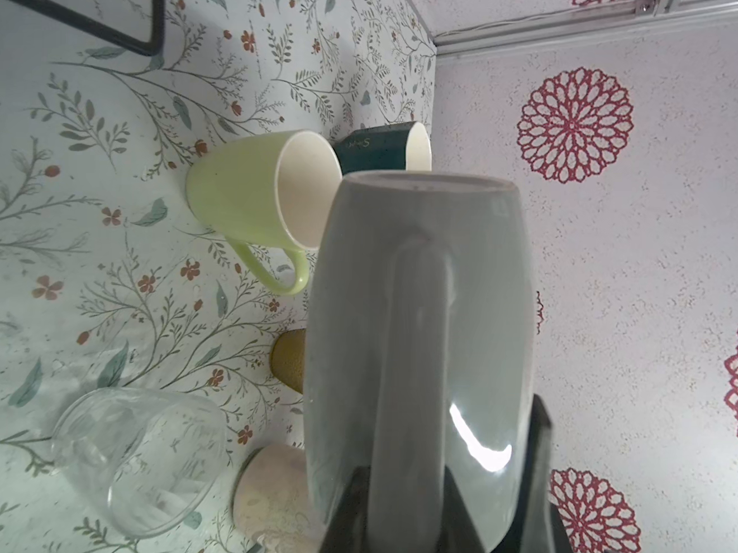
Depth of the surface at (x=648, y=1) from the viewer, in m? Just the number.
0.61
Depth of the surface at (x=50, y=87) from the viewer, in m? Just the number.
0.24
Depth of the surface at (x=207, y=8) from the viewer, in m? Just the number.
0.32
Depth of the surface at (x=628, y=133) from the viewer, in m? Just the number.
0.66
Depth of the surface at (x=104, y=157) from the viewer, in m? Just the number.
0.26
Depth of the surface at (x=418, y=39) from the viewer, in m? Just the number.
0.68
